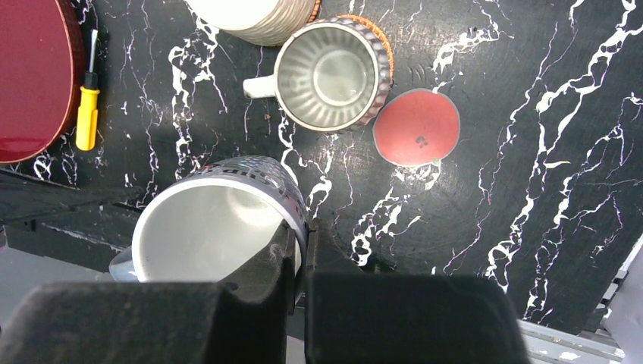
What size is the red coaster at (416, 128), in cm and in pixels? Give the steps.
Real size ≈ 8.8 cm
Edge pixels: (375, 141), (458, 114)
Size in the image = √((458 - 375)² + (141 - 114)²) = 87 px
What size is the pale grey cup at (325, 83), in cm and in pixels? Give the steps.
Real size ≈ 9.5 cm
Edge pixels: (289, 117), (376, 36)
Size in the image = √((376 - 289)² + (117 - 36)²) = 119 px
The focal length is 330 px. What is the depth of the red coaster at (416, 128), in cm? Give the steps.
Distance from the camera = focal length · real size / size in the image = 330 · 8.8 / 87 = 33.4 cm
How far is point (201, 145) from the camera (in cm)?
39.7
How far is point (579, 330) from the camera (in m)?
0.383
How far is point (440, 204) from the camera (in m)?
0.366
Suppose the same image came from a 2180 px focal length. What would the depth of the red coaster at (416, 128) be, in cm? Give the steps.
Distance from the camera = focal length · real size / size in the image = 2180 · 8.8 / 87 = 220.5 cm
